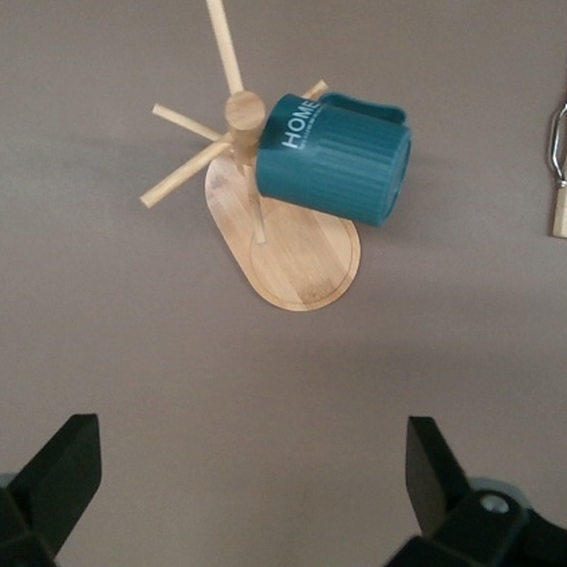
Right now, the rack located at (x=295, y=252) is 44.4 cm from the gripper tips.
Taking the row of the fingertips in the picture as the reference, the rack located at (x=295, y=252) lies above it.
